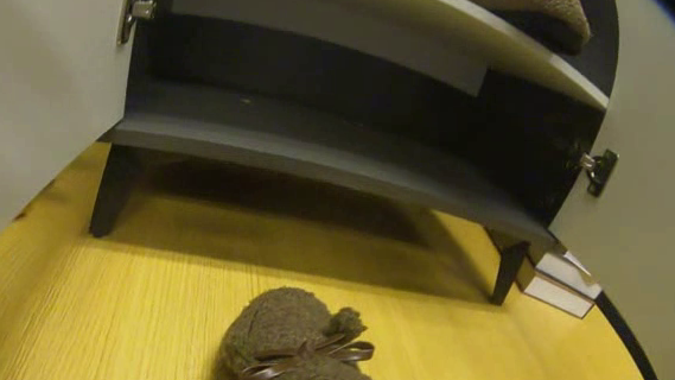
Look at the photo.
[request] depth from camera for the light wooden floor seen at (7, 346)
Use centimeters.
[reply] 14.9 centimeters.
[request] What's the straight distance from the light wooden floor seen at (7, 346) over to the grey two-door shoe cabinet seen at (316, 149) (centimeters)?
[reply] It's about 29.9 centimeters.
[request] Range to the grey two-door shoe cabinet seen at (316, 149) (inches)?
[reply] 13.2 inches.
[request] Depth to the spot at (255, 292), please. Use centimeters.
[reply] Maybe 29.5 centimeters.
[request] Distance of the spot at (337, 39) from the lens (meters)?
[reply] 0.492 meters, roughly.
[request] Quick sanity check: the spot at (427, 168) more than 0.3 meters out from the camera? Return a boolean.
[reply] True
